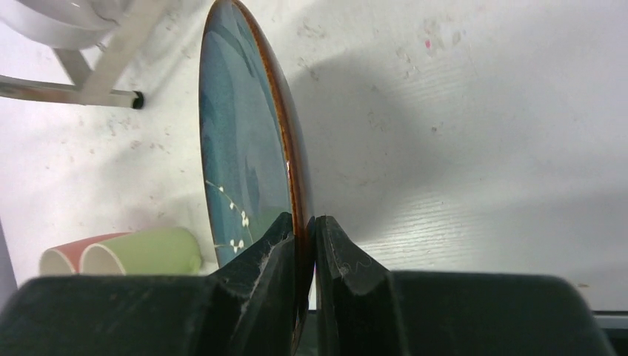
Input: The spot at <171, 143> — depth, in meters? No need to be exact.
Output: 0.39
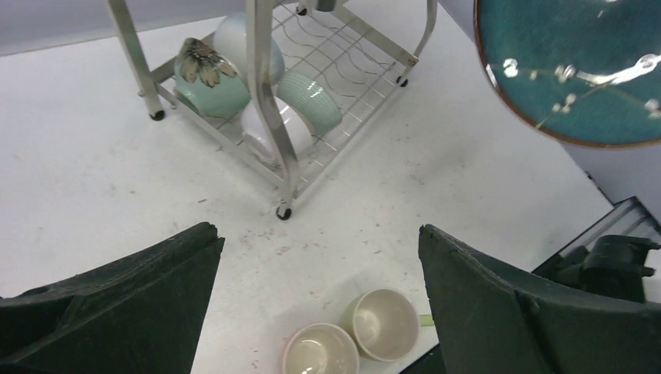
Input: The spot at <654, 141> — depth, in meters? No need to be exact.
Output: 0.25
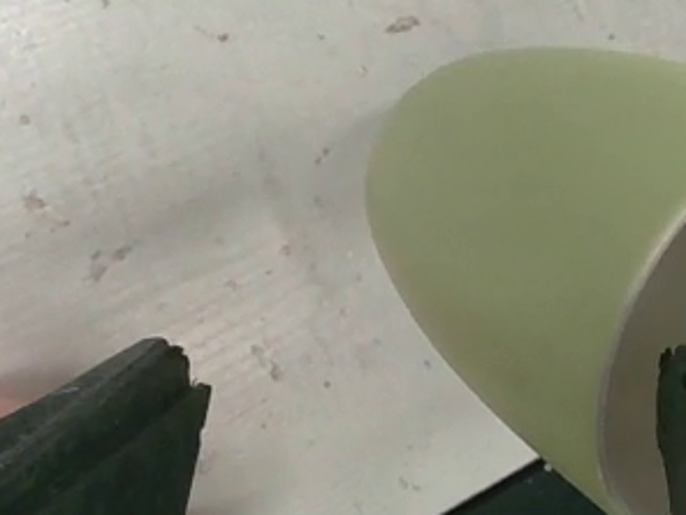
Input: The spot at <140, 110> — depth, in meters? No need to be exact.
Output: 0.30
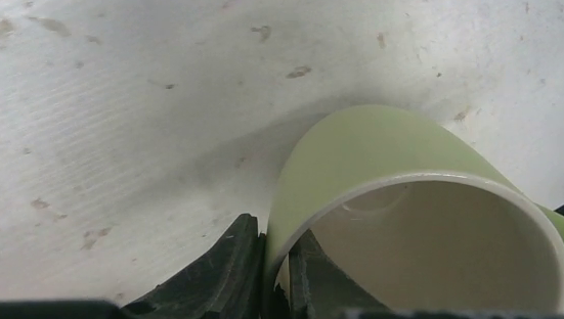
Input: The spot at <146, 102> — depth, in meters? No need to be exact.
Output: 0.18
